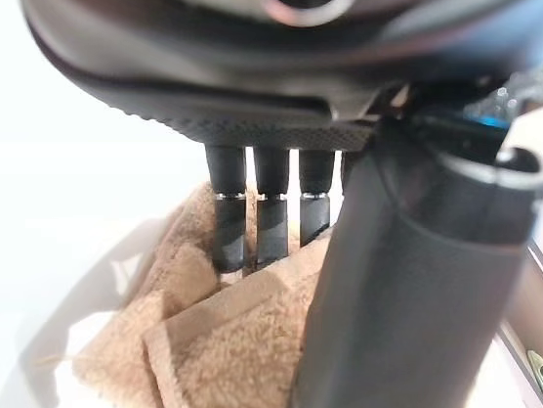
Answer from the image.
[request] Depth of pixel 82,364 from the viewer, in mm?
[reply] The depth is 90mm.
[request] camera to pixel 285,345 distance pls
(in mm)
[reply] The camera is 83mm from pixel 285,345.
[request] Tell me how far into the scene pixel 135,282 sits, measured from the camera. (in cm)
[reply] Looks like 12.2cm.
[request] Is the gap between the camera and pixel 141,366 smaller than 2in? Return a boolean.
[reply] false
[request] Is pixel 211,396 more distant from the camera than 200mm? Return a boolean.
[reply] false
